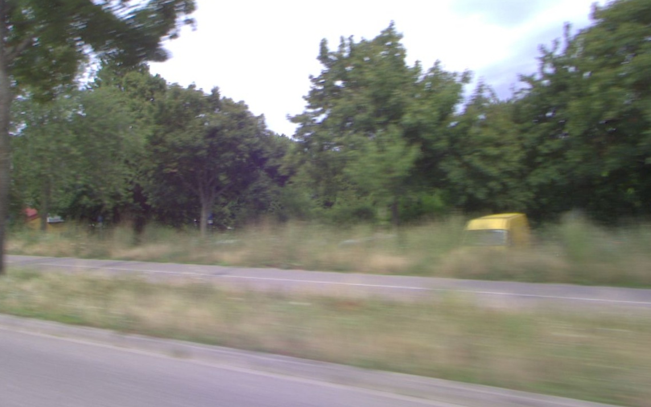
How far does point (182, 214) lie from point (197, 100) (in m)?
15.6

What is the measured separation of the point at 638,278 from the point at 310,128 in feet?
66.9

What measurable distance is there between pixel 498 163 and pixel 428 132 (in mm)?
4318

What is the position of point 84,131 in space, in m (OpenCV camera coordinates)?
(-11.09, -3.18, 24.78)

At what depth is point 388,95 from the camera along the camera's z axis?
25243mm

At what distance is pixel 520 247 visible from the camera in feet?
40.1

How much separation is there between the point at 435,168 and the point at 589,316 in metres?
23.1

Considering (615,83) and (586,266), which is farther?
(615,83)

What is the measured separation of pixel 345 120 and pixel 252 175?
9.37m

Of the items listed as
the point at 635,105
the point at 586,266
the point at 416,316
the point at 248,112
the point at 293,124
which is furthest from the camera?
the point at 248,112

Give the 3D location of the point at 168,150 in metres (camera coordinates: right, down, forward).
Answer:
(-8.96, -2.93, 31.18)

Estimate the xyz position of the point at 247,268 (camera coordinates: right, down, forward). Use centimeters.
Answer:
(-188, 149, 1327)

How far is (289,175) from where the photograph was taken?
34013mm

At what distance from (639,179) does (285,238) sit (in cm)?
2169

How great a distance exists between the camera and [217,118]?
104 ft

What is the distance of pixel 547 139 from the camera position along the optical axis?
2955 cm

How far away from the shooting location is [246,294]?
329 inches

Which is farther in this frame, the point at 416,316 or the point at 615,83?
the point at 615,83

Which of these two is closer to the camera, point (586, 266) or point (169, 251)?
point (586, 266)

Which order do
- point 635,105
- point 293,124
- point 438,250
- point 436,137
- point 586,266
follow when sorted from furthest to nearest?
point 293,124 → point 436,137 → point 635,105 → point 438,250 → point 586,266

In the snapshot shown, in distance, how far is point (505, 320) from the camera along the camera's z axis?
6.60 m

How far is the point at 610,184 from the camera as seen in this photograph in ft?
95.9

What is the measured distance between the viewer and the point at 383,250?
1361cm
